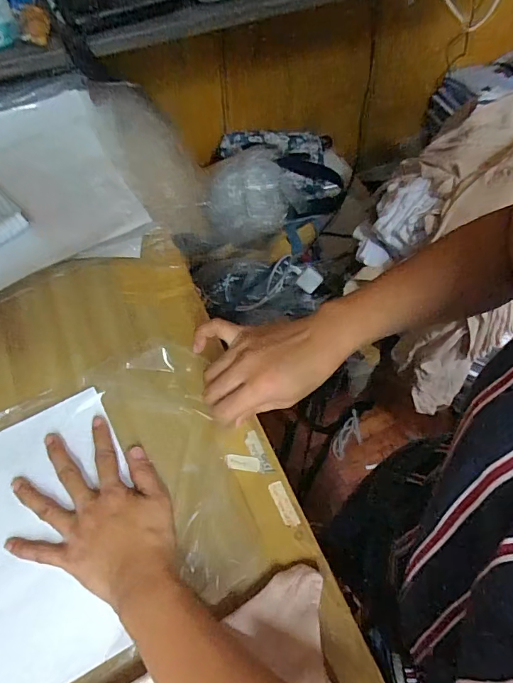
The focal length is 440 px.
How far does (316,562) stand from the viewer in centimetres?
33.4

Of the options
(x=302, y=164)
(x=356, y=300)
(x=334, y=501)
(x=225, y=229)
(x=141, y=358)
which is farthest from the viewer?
(x=334, y=501)

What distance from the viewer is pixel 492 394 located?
21.6 cm

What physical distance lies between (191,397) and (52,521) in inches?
5.64

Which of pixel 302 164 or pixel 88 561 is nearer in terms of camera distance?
pixel 88 561

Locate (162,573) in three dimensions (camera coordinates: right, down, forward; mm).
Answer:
(-62, 156, 291)

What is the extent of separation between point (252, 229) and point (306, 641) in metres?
0.598

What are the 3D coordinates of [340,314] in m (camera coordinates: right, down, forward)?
(0.066, -0.021, 0.348)

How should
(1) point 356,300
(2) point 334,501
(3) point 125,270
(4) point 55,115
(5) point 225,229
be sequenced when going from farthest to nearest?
(2) point 334,501 → (5) point 225,229 → (4) point 55,115 → (3) point 125,270 → (1) point 356,300

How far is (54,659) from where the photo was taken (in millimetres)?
311

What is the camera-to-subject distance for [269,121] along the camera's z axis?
3.385 feet

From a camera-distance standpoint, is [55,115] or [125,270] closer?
[125,270]

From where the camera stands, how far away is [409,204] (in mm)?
706

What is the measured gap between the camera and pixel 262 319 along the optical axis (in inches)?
31.94

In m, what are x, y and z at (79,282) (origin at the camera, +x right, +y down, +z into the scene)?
(-0.176, -0.059, 0.443)

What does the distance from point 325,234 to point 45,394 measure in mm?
758

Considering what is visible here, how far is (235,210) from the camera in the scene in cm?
73.1

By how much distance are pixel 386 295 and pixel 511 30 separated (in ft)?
3.317

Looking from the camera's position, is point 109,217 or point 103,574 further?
point 109,217

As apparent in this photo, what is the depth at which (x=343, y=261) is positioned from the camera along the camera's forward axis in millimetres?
985

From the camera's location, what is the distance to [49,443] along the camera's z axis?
1.219 feet

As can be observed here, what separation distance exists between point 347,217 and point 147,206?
61.9 cm

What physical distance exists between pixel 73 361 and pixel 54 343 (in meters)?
0.027
